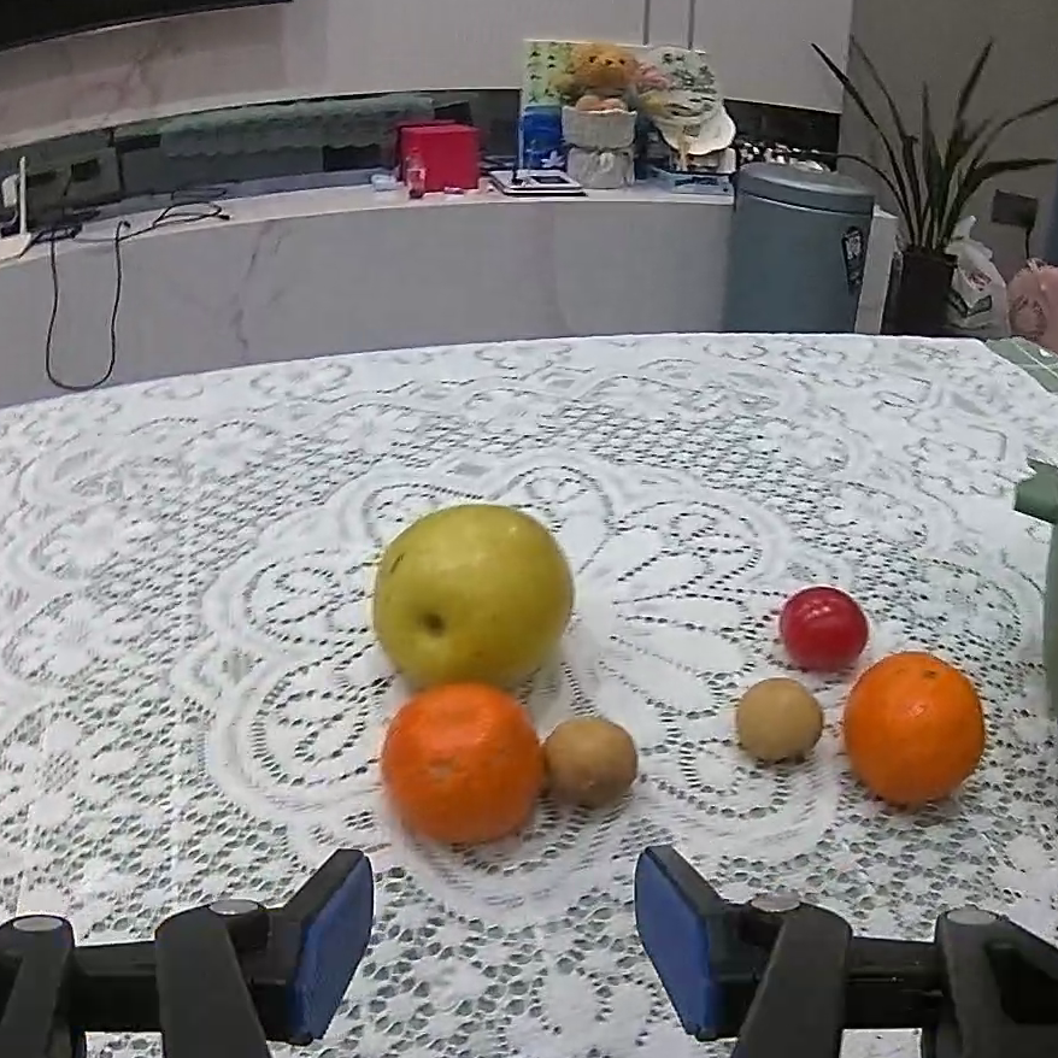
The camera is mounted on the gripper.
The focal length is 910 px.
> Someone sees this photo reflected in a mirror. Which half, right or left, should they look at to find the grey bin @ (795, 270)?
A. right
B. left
B
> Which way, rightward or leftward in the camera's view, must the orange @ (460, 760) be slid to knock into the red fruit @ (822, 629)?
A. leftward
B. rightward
B
